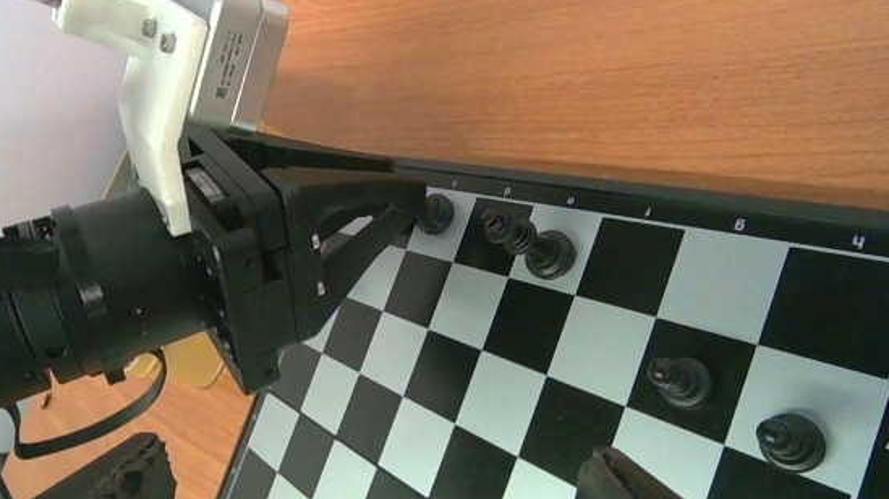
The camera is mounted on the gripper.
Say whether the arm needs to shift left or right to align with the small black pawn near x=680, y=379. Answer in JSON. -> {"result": "right"}
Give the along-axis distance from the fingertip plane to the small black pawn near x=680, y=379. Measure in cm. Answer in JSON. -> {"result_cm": 7.9}
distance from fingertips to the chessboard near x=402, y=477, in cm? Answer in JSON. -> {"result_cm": 18.1}
